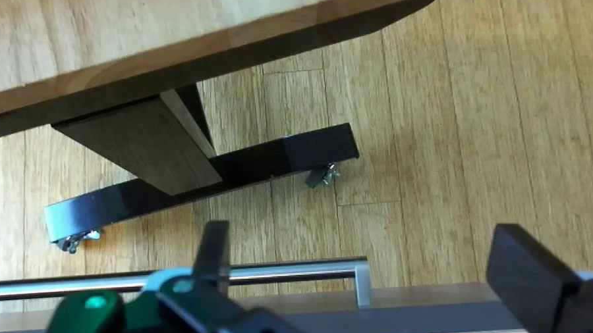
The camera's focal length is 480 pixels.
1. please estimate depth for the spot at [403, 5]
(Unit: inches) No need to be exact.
13 in
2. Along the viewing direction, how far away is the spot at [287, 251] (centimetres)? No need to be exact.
101 cm
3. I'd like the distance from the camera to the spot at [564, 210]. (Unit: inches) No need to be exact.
40 in
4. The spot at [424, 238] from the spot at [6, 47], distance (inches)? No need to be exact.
34 in
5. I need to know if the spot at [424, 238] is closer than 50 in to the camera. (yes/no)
yes
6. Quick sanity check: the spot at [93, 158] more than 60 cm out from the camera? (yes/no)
yes
